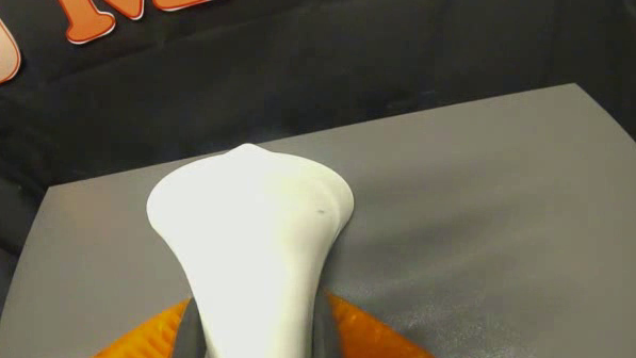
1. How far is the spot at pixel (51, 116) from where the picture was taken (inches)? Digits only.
28.2
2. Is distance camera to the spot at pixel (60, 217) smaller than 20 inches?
yes
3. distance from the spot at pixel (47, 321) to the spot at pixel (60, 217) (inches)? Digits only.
5.0
